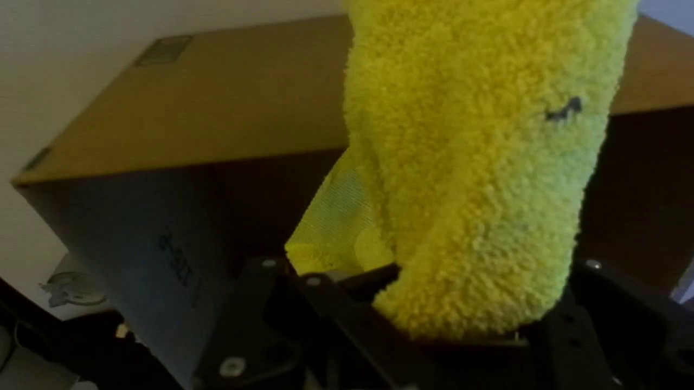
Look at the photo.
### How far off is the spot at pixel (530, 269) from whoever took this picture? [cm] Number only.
9.3

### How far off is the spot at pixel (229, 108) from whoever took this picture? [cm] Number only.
27.0

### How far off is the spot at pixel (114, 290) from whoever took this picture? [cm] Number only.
31.2

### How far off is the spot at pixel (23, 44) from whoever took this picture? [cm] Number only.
43.9

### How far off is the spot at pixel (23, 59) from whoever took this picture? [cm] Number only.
45.0

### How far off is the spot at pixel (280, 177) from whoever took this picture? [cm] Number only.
56.1

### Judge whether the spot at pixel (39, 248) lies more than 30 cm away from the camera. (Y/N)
Y

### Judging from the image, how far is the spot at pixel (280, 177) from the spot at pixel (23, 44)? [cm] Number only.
32.2

